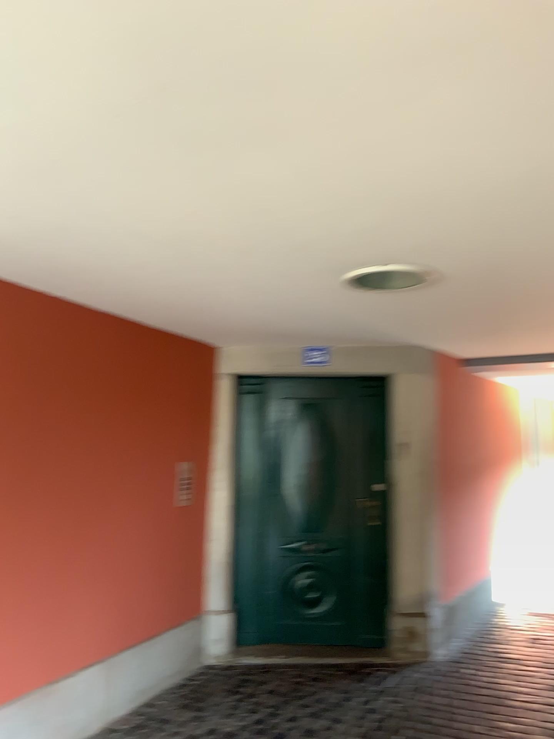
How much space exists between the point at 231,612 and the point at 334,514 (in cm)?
96

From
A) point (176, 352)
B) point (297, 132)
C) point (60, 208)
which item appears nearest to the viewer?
point (297, 132)

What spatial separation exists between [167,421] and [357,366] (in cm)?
142

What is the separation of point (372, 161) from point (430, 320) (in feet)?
6.46

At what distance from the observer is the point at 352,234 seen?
81.3 inches

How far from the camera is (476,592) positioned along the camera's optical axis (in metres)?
4.73

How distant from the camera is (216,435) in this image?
167 inches

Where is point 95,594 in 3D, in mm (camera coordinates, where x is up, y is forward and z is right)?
(-1140, 3102, -918)

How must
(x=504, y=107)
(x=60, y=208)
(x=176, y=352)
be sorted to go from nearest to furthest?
(x=504, y=107) → (x=60, y=208) → (x=176, y=352)

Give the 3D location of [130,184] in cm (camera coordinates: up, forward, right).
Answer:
(50, 168, -40)

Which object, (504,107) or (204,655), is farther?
(204,655)

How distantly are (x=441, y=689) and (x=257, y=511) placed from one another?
5.22 ft

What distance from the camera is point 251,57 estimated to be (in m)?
1.14

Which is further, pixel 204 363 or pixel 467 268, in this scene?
pixel 204 363

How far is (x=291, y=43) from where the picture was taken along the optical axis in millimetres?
1102

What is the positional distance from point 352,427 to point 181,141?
3181 mm

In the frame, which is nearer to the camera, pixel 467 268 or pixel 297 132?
pixel 297 132

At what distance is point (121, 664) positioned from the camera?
127 inches

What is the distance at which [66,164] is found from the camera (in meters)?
1.56

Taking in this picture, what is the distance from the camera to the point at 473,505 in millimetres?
4832

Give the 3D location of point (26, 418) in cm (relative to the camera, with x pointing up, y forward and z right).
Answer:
(-23, 275, -112)

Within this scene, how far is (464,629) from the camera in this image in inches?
174

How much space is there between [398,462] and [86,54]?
346cm
